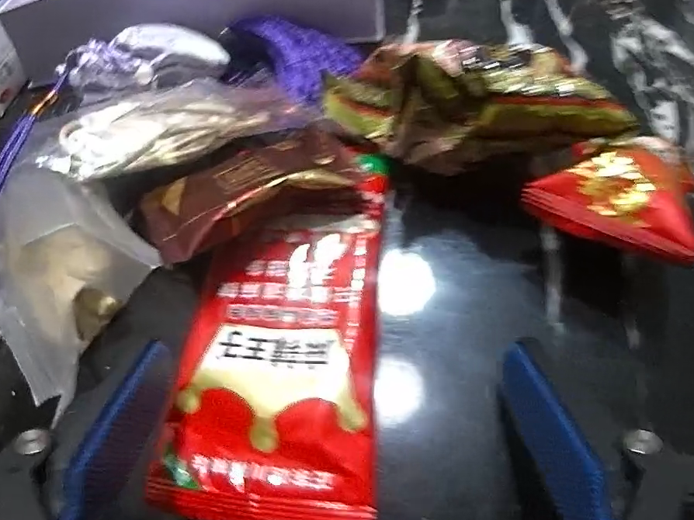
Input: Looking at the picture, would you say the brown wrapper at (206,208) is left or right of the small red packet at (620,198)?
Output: left
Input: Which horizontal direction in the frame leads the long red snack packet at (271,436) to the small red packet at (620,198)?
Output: right
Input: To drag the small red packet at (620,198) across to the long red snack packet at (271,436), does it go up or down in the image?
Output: down
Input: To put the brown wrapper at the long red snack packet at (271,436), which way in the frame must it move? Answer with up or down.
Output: down
